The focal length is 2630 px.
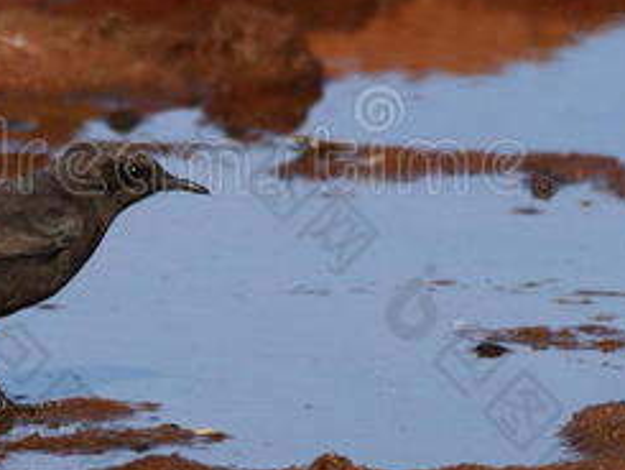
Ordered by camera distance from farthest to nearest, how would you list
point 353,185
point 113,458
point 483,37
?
point 483,37 > point 353,185 > point 113,458

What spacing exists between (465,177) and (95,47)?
11.5ft

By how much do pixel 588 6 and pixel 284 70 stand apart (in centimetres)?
393

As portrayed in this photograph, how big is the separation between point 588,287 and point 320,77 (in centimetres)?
493

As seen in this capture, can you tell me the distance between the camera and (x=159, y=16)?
1848cm

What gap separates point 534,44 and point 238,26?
102 inches

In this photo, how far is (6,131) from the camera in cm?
1494

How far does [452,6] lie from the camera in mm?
19323

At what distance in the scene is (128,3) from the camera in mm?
18818

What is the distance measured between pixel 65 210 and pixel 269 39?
600 cm

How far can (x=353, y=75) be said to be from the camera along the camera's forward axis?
1695 cm

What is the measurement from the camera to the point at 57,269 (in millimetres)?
10196

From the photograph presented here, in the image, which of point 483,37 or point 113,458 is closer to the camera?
point 113,458

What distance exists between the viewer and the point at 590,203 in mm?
13467

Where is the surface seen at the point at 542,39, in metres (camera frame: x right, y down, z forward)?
(1.58, -1.34, 18.10)

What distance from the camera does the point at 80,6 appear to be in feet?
60.9

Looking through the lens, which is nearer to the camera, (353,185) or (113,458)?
(113,458)

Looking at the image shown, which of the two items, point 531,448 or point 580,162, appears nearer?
point 531,448

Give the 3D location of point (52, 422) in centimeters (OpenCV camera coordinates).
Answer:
(-98, 71, 993)

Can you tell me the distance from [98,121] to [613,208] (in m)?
3.41

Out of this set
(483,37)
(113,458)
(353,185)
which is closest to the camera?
(113,458)

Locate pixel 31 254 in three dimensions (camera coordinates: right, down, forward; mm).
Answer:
(-1081, 74, 10105)

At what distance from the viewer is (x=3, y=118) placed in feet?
50.1
